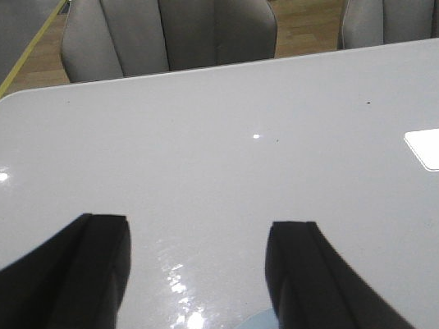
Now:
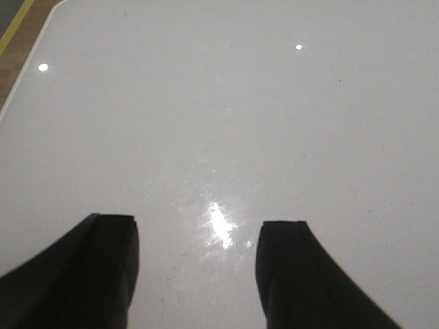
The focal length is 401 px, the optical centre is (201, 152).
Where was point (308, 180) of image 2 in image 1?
[257, 238]
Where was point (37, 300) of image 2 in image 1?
on the gripper
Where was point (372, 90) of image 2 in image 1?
[309, 147]
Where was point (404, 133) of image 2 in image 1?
[345, 182]
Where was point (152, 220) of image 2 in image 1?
hidden
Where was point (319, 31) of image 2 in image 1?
[254, 100]
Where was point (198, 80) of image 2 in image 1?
[141, 154]
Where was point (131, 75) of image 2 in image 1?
[73, 157]
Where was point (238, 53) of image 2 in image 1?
[179, 126]
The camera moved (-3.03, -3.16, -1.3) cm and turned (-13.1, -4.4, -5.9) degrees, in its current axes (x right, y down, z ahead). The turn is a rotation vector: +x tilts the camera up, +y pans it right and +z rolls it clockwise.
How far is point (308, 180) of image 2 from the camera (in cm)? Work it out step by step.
Match in image 1: (257, 238)
Lens distortion: small
Corrected for the turn = (257, 238) rotated by (13.1, 4.4, 5.9) degrees = (283, 152)
Disparity in y = 152 - 180 = -28 px
Pixels from centre = 152 - 152 = 0 px
Depth = (focal length * move down - pixels from centre * move ahead) / disparity = (401 * (-3.16) - 0 * (-1.3)) / (-28) = (-1267.16 - 0) / (-28) = -1267.16 / (-28) = 45.3 cm
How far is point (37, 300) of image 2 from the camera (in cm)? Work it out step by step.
Match in image 1: it moves with the camera, so can't triangulate
Depth by eye ≈ 7.3 cm
